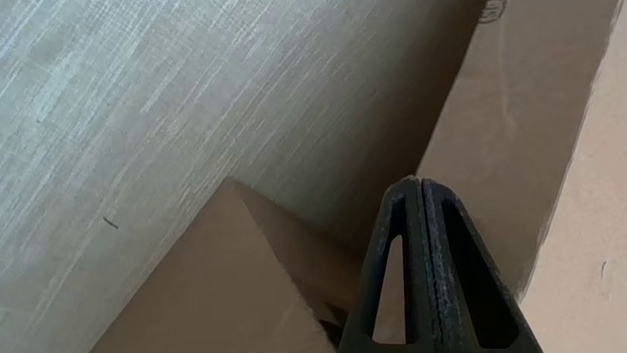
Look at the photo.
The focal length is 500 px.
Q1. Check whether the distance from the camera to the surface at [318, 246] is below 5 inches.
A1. no

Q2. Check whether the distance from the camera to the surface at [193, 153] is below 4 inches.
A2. no

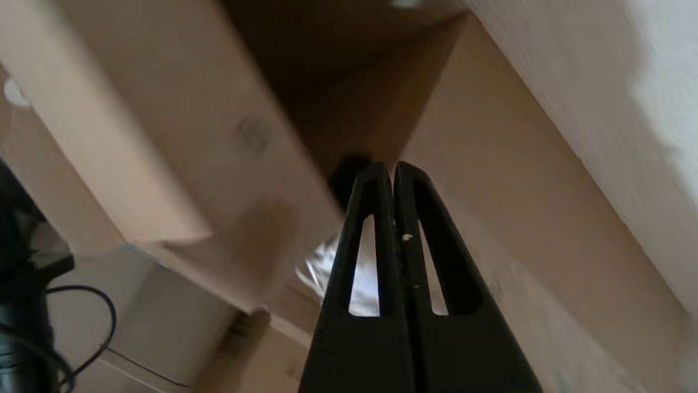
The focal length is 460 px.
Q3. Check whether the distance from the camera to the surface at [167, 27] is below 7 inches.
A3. yes

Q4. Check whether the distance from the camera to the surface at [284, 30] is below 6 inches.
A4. no

